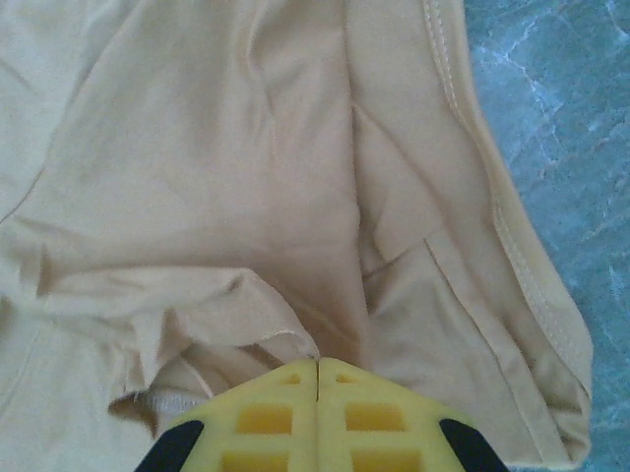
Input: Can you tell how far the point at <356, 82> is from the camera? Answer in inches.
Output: roughly 5.4 in
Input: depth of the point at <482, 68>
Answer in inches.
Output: roughly 5.1 in
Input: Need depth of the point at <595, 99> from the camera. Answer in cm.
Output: roughly 12.3 cm
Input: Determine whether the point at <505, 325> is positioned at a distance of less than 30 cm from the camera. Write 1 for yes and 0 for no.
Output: 1
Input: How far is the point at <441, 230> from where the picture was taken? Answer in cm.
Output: roughly 13.6 cm
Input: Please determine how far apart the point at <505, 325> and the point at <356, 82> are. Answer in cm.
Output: roughly 10.2 cm
